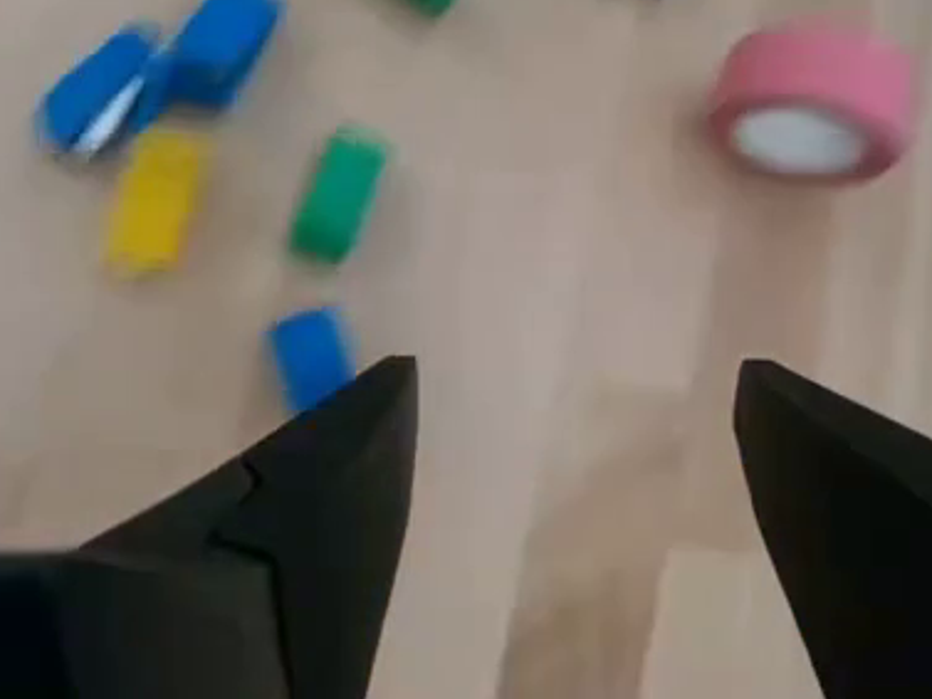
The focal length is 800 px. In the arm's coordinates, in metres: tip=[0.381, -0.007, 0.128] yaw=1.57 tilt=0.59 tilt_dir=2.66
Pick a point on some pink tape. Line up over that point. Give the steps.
Pink tape: pixel (814, 97)
Going straight down, the gripper lands at: (409, 394)
Error right in the image ≈ 0.106 m
Error up in the image ≈ 0.085 m
Image right, in the arm's axes = (cos(yaw), sin(yaw)) = (cos(1.57), sin(1.57)) = (0.001, 1.000)
Image up, in the arm's axes = (-sin(yaw), cos(yaw)) = (-1.000, 0.001)
Move = error right × image right + error up × image up = 0.106 × (0.001, 1.000) + 0.085 × (-1.000, 0.001) = (-0.085, 0.106) m
Target = tip + move = (0.381, -0.007) + (-0.085, 0.106) = (0.296, 0.099) m
Distance to move = √((-0.085)² + 0.106²) = 0.136 m
Lined up to begin with (within 0.02 m)? 0.136 ≥ 0.02, so no
